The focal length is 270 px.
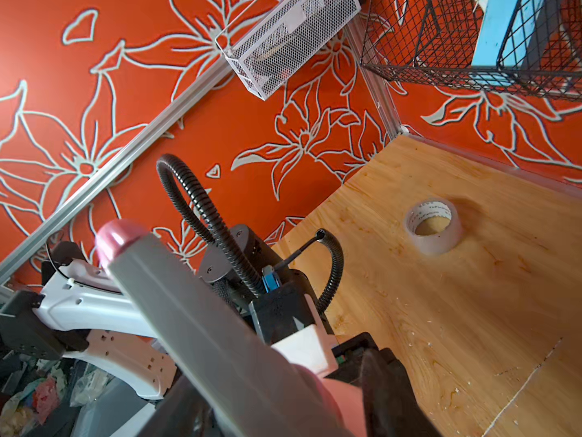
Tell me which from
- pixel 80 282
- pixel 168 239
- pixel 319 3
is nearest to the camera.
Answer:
pixel 80 282

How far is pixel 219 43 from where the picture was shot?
599mm

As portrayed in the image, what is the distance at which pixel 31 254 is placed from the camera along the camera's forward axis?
65.1 centimetres

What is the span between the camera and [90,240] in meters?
0.691

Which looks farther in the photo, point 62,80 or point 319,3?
point 62,80

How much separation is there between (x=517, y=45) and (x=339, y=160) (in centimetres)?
58.9

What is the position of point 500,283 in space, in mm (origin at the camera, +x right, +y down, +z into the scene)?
(323, 93, 428)

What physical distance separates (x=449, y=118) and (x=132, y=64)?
702mm

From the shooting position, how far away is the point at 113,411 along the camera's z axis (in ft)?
2.521

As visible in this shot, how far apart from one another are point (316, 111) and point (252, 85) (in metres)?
0.244

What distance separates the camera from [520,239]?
1.465 feet

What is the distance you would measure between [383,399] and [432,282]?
0.469 metres

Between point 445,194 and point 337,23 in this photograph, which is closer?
point 337,23

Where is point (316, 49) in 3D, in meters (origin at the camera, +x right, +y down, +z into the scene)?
(0.050, -0.310, 0.530)

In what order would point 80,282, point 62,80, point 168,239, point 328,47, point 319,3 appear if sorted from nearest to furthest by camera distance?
point 80,282
point 319,3
point 62,80
point 328,47
point 168,239

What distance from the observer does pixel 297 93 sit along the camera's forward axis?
704mm

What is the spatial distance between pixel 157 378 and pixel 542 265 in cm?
62.6

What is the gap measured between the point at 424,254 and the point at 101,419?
94.5 cm

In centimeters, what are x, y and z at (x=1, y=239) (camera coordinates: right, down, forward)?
(-67.3, 4.4, 62.8)

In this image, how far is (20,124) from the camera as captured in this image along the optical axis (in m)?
0.547

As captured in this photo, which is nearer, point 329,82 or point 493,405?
point 493,405

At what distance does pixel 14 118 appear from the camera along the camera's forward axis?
21.23 inches

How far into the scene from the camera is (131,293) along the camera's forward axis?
7.1 centimetres
